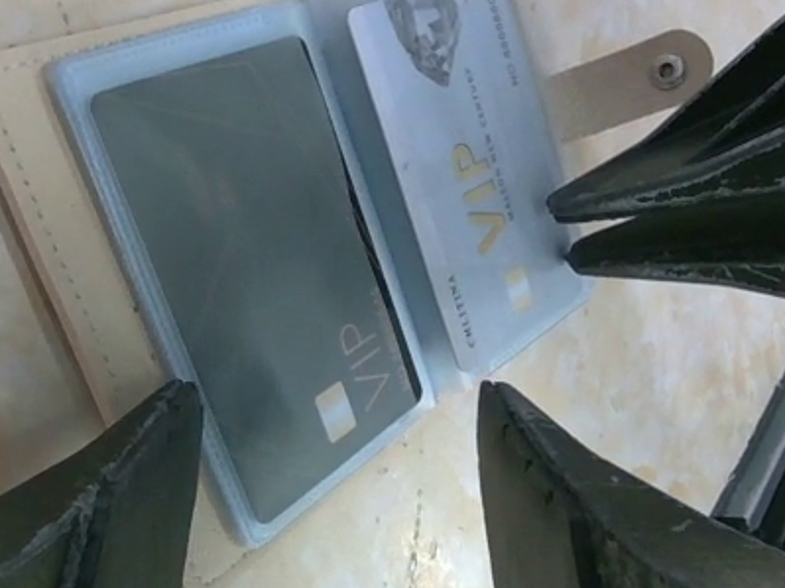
the grey card located at [215, 132] long side:
85 millimeters.
distance from camera to the grey card located at [215, 132]:
160 millimeters.
